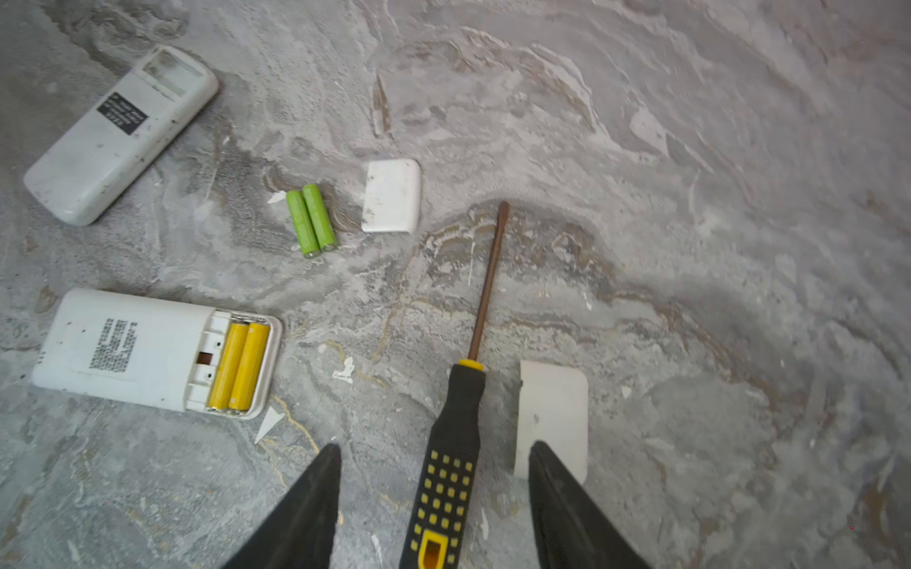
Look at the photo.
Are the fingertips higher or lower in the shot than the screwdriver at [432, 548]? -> higher
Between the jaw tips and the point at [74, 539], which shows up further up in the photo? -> the jaw tips
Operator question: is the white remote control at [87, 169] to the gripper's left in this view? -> yes
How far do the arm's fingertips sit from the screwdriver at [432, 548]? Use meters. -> 0.070 m
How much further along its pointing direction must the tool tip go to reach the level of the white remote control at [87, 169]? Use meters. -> 0.156 m
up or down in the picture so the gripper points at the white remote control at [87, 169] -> up
